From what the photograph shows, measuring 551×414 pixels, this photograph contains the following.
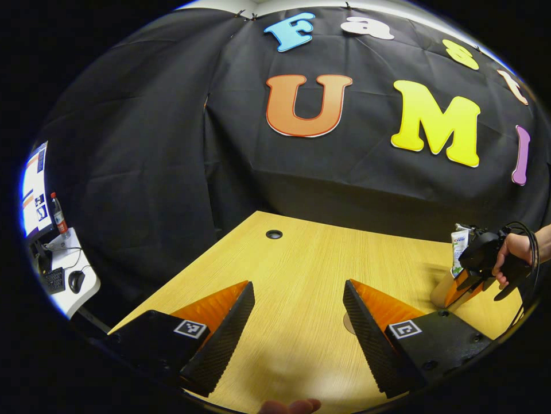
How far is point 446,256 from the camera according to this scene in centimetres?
41.4

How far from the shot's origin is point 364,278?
0.386m

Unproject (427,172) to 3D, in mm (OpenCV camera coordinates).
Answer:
(487, -136, 438)

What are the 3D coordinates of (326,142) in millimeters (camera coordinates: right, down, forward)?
(160, -240, 552)

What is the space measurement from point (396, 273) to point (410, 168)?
378mm

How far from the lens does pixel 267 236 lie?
1.859ft

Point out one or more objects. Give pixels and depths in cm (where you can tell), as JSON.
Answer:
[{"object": "square coded marker", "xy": [190, 329], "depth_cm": 6.7}, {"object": "monitor", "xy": [34, 192]}]

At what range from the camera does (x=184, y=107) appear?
524 mm

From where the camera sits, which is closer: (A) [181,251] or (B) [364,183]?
(B) [364,183]

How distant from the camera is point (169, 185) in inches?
23.39

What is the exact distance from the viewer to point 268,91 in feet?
1.845

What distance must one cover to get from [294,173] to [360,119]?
30.9cm

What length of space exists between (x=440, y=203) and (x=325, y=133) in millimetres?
491

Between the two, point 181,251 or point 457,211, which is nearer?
point 457,211

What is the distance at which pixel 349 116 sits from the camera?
0.495 meters

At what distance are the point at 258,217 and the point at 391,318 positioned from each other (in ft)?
2.073

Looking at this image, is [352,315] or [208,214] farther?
[208,214]

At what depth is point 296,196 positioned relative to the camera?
25.95 inches
